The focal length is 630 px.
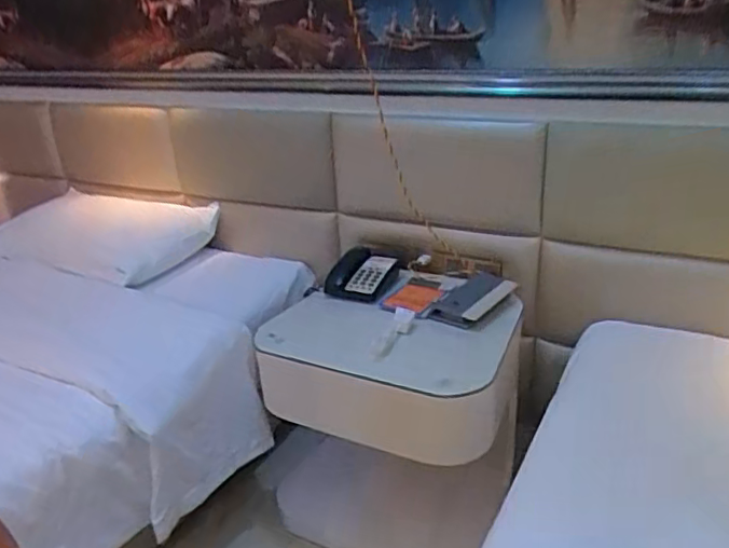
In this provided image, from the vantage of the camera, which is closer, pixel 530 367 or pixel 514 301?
pixel 514 301

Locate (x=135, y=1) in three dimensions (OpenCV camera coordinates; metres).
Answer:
(-0.688, -0.818, 1.905)

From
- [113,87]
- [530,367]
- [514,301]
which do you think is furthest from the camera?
[113,87]

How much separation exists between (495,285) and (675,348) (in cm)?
45.3

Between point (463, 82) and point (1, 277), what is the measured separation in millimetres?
1482

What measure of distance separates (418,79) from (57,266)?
48.52 inches

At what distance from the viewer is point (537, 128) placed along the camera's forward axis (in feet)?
5.516

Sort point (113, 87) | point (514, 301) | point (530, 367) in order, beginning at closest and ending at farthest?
point (514, 301) < point (530, 367) < point (113, 87)

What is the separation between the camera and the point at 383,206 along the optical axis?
1.839 meters

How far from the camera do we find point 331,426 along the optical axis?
4.811 feet

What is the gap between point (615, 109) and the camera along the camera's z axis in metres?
1.518

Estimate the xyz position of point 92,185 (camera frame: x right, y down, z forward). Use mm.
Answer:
(-1026, -335, 2389)

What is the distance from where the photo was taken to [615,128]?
1.561m

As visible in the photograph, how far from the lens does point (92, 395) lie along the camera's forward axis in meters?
1.355

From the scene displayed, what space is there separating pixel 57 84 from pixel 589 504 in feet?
7.042

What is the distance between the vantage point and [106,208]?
2.286 m

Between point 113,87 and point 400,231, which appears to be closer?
point 400,231

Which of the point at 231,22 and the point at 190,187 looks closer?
the point at 231,22

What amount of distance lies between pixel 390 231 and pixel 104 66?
44.81 inches

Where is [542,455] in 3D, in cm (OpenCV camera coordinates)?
(32.8, 33.4, 116.7)

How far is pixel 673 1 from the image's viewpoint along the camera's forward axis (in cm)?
130.7

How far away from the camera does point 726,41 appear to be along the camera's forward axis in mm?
1295

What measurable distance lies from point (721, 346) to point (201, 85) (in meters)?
1.681
